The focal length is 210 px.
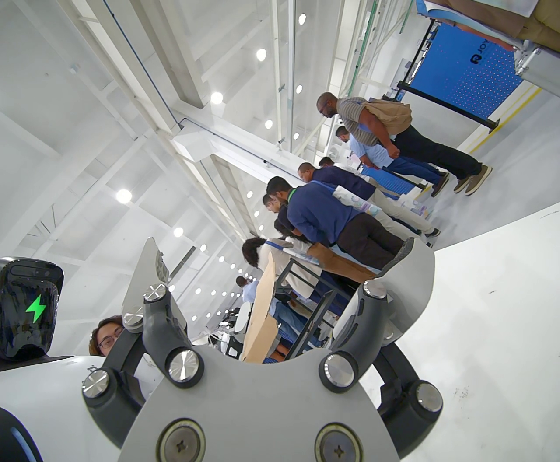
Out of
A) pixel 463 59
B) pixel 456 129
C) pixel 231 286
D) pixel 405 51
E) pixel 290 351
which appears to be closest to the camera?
pixel 290 351

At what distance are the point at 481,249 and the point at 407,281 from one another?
475 mm

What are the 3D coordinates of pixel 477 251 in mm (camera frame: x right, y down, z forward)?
(421, 57, 394)

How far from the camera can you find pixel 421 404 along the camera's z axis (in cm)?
6.1

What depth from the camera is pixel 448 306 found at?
15.42 inches

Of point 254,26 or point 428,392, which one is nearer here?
point 428,392

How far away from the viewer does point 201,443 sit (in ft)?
0.146

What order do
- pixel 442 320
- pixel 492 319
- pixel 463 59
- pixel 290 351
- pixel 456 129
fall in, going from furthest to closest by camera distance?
pixel 456 129 → pixel 463 59 → pixel 290 351 → pixel 442 320 → pixel 492 319

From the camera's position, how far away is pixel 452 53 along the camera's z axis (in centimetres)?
196.3

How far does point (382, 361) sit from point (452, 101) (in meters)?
3.465

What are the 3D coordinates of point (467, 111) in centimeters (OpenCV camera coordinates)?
(238.1, -134.9, 230.0)

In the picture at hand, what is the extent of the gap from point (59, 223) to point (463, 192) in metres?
4.818

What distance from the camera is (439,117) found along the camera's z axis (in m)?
2.647

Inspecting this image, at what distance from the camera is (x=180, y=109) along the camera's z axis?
2.780 m

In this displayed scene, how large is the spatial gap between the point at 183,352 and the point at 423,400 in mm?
78

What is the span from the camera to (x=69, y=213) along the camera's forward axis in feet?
8.426

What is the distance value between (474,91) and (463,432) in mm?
3282

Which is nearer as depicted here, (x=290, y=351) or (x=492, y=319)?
(x=492, y=319)

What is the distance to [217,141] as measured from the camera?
275.1 centimetres

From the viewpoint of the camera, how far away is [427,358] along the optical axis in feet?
1.184

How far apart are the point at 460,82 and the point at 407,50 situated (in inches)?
96.46

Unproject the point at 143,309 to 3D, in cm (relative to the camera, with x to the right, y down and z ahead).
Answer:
(-5.0, 3.4, 8.1)

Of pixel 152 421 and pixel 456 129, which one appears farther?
pixel 456 129
